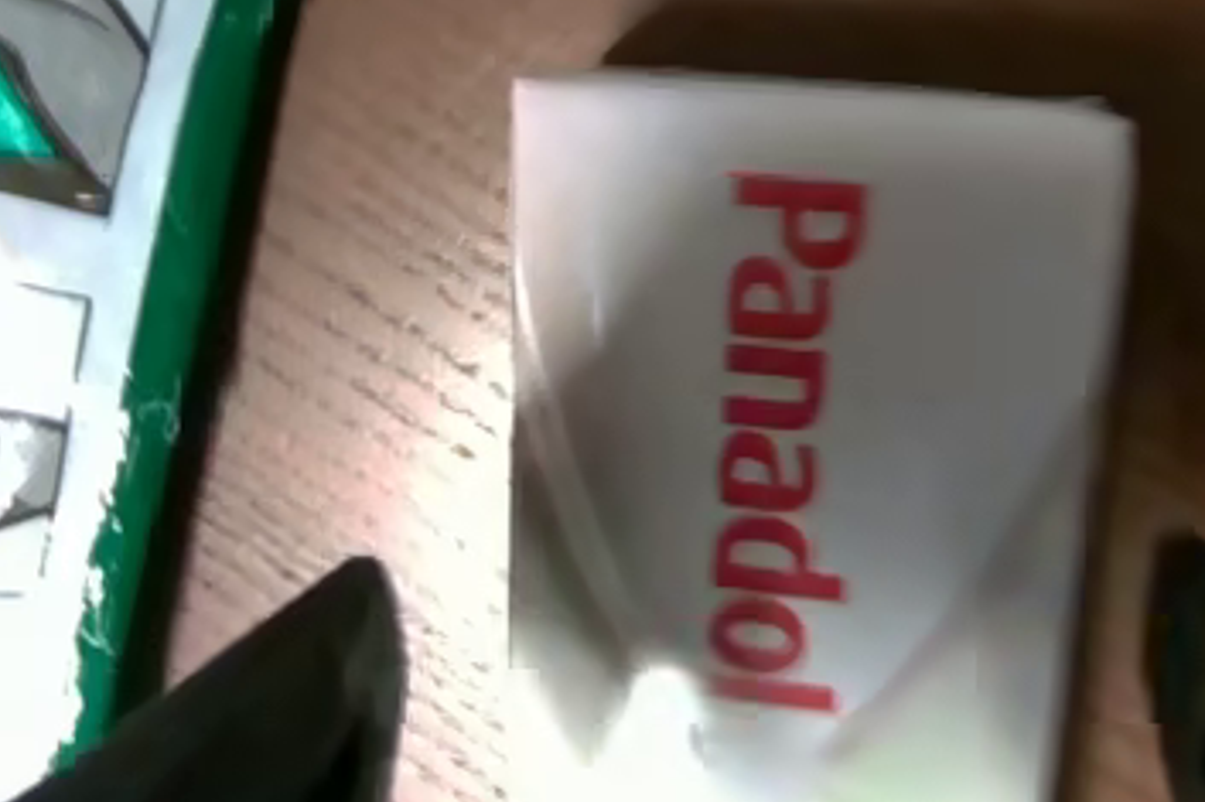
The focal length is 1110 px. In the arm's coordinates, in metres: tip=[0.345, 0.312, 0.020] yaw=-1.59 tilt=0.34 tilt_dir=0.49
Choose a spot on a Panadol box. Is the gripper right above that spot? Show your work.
Panadol box: at (827, 482)
Spot straight below the gripper: (745, 647)
Gap right in the picture: about 0.008 m
Gap up in the picture: about 0.016 m
Picture right, in the arm's axes = (cos(yaw), sin(yaw)) = (cos(-1.59), sin(-1.59)) = (-0.019, -1.000)
Picture up, in the arm's axes = (-sin(yaw), cos(yaw)) = (1.000, -0.019)
Move = gap right * picture right + gap up * picture up = 0.008 * (-0.019, -1.000) + 0.016 * (1.000, -0.019) = (0.016, -0.008) m
Goal = tip + move = (0.345, 0.312) + (0.016, -0.008) = (0.361, 0.304) m
Distance to move = sqrt(0.016^2 + (-0.008)^2) = 0.018 m
Lined up (within 0.02 m)? 0.018 < 0.02, so yes
